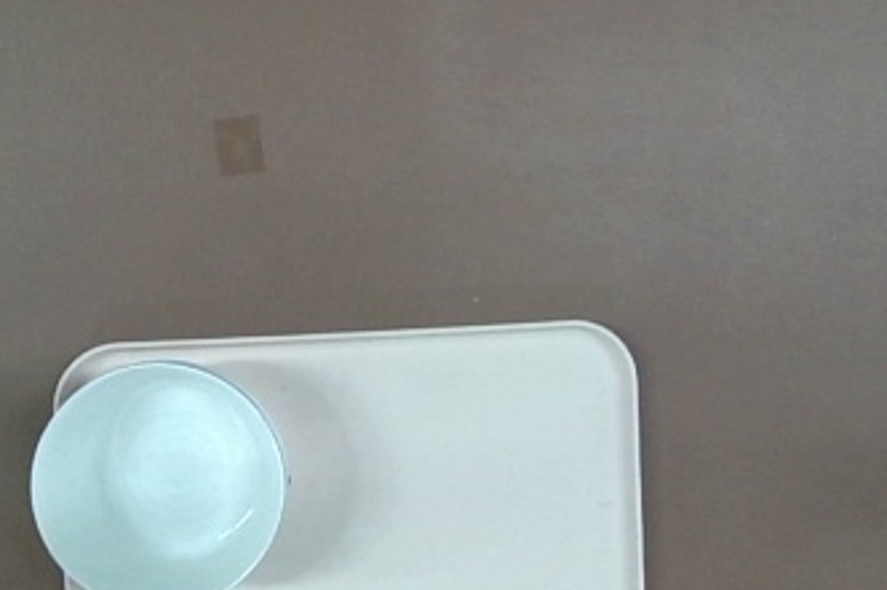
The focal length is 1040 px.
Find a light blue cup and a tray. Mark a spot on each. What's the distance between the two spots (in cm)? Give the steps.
Light blue cup: at (158, 473), depth: about 53.2 cm
Tray: at (450, 580), depth: about 56.2 cm
Difference in the image plane: about 16.2 cm
Depth difference = 56.2 - 53.2 = 3.0 cm
Distance = sqrt(difference in the image plane^2 + depth difference^2) = sqrt(16.2^2 + 3.0^2) = 16.5 cm
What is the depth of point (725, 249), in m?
0.568
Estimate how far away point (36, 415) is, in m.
0.543
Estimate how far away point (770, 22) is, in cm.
56.6
